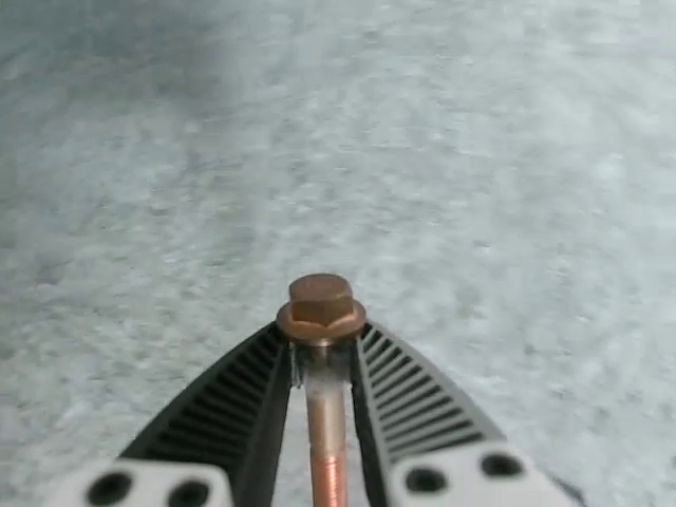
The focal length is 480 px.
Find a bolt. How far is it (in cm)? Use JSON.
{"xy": [322, 305], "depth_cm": 11.4}
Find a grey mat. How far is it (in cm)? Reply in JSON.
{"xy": [474, 157], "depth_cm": 22.1}
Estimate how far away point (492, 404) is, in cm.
23.0
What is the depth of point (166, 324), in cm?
20.9
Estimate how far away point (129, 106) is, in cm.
20.2
